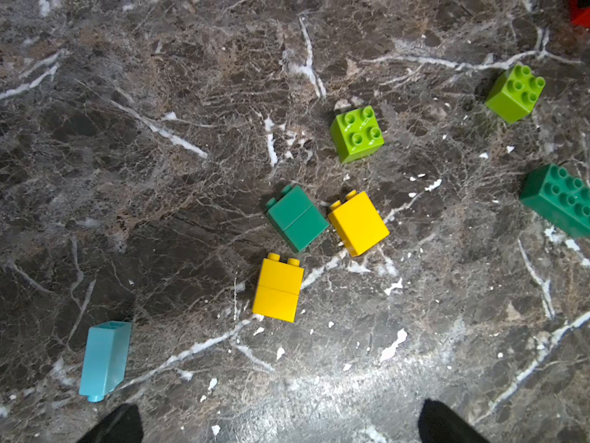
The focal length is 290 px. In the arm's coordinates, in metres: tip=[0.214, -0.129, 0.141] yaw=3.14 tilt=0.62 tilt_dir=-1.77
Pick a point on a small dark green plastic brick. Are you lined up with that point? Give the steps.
Small dark green plastic brick: pixel (571, 205)
Spot straight below the gripper: (253, 344)
Gap right in the image ~ 0.265 m
Gap up in the image ~ 0.103 m
Image right, in the arm's axes = (cos(yaw), sin(yaw)) = (cos(3.14), sin(3.14)) = (-1.000, 0.002)
Image up, in the arm's axes = (-sin(yaw), cos(yaw)) = (-0.002, -1.000)
Move = gap right * image right + gap up * image up = 0.265 * (-1.000, 0.002) + 0.103 * (-0.002, -1.000) = (-0.265, -0.102) m
New position = tip + move = (0.214, -0.129) + (-0.265, -0.102) = (-0.051, -0.231) m
Length of the move = sqrt((-0.265)**2 + (-0.102)**2) = 0.284 m
Lined up (within 0.02 m)? 0.284 >= 0.02, so no
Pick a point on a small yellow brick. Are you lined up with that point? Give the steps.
Small yellow brick: pixel (359, 224)
Spot straight below the gripper: (253, 344)
Gap right in the image ~ 0.081 m
Gap up in the image ~ 0.086 m
Image right, in the arm's axes = (cos(yaw), sin(yaw)) = (cos(3.14), sin(3.14)) = (-1.000, 0.002)
Image up, in the arm's axes = (-sin(yaw), cos(yaw)) = (-0.002, -1.000)
Move = gap right * image right + gap up * image up = 0.081 * (-1.000, 0.002) + 0.086 * (-0.002, -1.000) = (-0.081, -0.086) m
New position = tip + move = (0.214, -0.129) + (-0.081, -0.086) = (0.133, -0.215) m
Length of the move = sqrt((-0.081)**2 + (-0.086)**2) = 0.118 m
Lined up (within 0.02 m)? 0.118 >= 0.02, so no
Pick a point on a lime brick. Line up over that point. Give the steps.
Lime brick: pixel (516, 90)
Spot straight below the gripper: (253, 344)
Gap right in the image ~ 0.223 m
Gap up in the image ~ 0.196 m
Image right, in the arm's axes = (cos(yaw), sin(yaw)) = (cos(3.14), sin(3.14)) = (-1.000, 0.002)
Image up, in the arm's axes = (-sin(yaw), cos(yaw)) = (-0.002, -1.000)
Move = gap right * image right + gap up * image up = 0.223 * (-1.000, 0.002) + 0.196 * (-0.002, -1.000) = (-0.223, -0.196) m
New position = tip + move = (0.214, -0.129) + (-0.223, -0.196) = (-0.009, -0.325) m
Length of the move = sqrt((-0.223)**2 + (-0.196)**2) = 0.297 m
Lined up before the move (within 0.02 m)? 0.297 >= 0.02, so no
